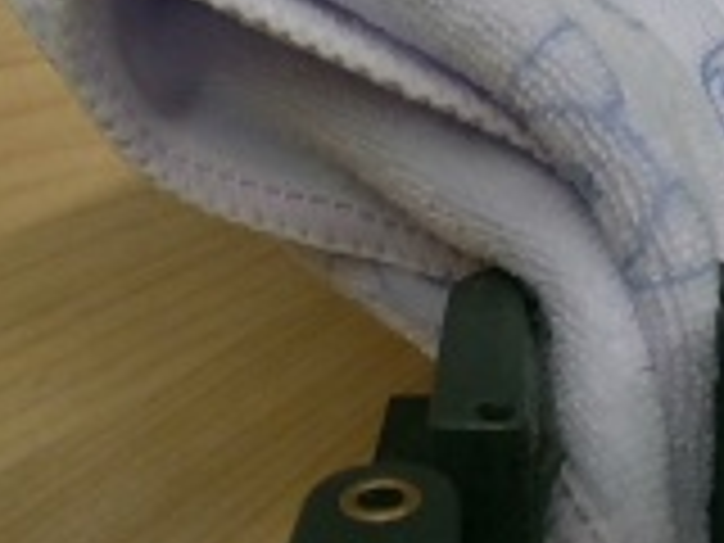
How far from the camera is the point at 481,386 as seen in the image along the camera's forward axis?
8.0 cm

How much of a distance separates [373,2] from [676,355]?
0.141ft

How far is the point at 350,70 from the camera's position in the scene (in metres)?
0.09

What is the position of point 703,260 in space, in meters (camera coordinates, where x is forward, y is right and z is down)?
(0.089, 0.032, -0.001)

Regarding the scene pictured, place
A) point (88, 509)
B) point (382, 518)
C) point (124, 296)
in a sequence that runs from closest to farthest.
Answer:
point (382, 518) < point (88, 509) < point (124, 296)

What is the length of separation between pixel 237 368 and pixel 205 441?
15 millimetres

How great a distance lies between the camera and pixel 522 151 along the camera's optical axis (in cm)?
9.4

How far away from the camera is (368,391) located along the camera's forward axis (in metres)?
0.18

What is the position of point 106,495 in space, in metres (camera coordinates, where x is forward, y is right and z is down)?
(0.165, -0.040, 0.036)

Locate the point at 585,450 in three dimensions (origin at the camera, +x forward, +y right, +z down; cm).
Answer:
(8.9, 2.1, 1.7)

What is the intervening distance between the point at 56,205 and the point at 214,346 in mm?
43

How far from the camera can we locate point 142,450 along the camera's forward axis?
170 millimetres

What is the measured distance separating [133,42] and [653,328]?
5.9 centimetres

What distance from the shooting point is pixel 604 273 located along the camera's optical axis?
91 millimetres

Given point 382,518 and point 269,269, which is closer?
point 382,518

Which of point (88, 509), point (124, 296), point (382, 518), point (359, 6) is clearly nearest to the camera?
point (382, 518)

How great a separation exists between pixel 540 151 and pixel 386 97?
16 millimetres

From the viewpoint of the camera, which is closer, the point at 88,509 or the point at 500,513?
the point at 500,513

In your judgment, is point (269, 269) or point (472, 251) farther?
point (269, 269)

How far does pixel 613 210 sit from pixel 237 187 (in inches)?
1.75

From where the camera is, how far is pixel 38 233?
7.61 inches

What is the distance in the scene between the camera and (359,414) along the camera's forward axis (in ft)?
0.58

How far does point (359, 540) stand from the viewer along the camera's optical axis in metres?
0.07
